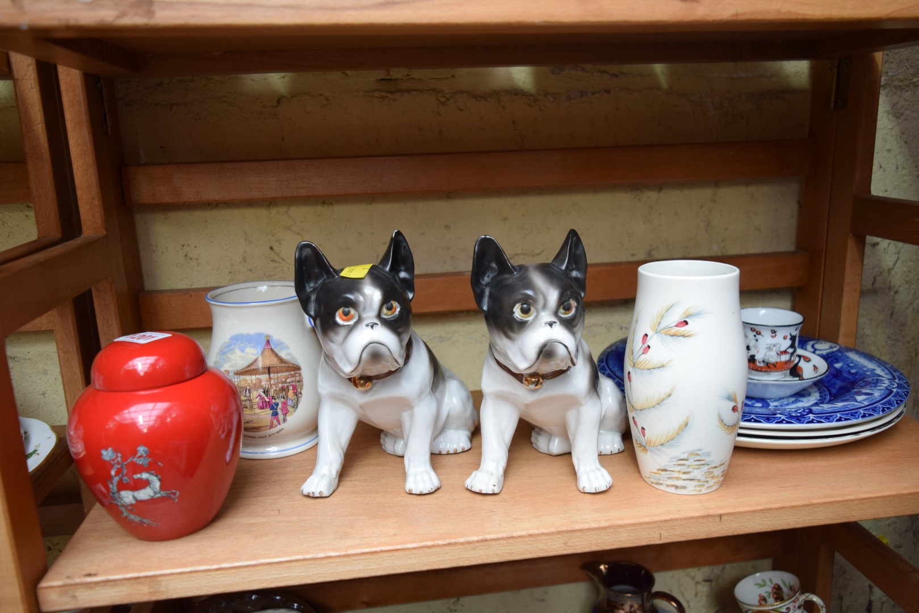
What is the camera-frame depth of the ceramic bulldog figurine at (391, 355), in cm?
72.9
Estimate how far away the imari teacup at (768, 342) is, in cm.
84.2
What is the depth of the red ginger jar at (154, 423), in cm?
62.1
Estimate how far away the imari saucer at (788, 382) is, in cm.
84.4
